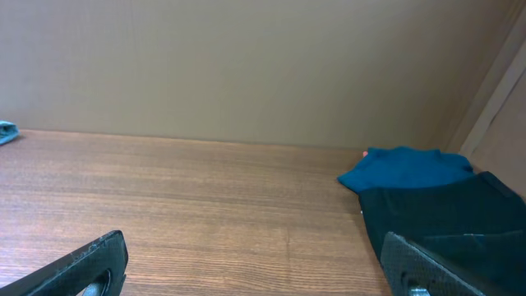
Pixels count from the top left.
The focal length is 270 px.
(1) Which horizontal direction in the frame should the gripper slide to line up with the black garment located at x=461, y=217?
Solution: right
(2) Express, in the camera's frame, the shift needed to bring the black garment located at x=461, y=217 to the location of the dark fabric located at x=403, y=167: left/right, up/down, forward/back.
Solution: 0.039 m to the left, then 0.066 m up, then 0.085 m forward
